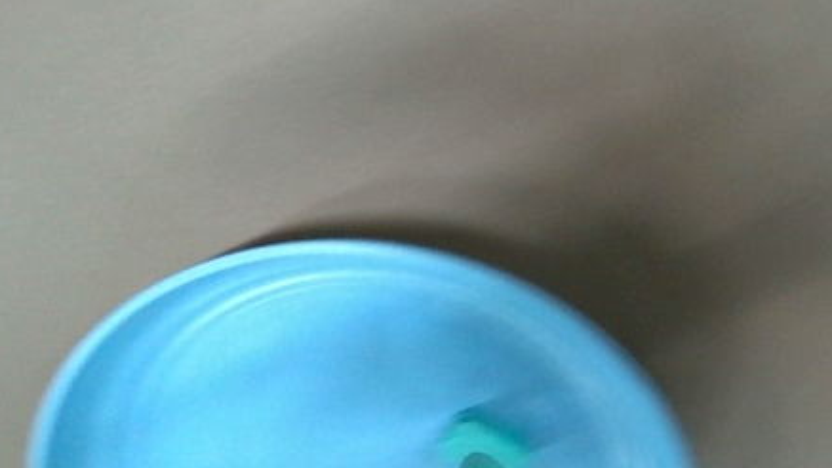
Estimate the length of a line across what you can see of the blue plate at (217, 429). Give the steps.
True span: about 18.1 cm
Edge pixels: (33, 439), (668, 413)
Apparent span = sqrt((668 - 33)^2 + (439 - 413)^2) = 636 px
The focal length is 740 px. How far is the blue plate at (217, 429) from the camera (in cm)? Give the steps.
Distance from the camera = focal length * true span / apparent span = 740 * 18.1 / 636 = 21.1 cm
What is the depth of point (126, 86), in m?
0.198
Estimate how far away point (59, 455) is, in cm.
21.9
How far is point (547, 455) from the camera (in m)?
0.228
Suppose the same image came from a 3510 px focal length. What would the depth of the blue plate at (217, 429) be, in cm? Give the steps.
Distance from the camera = focal length * true span / apparent span = 3510 * 18.1 / 636 = 99.9 cm
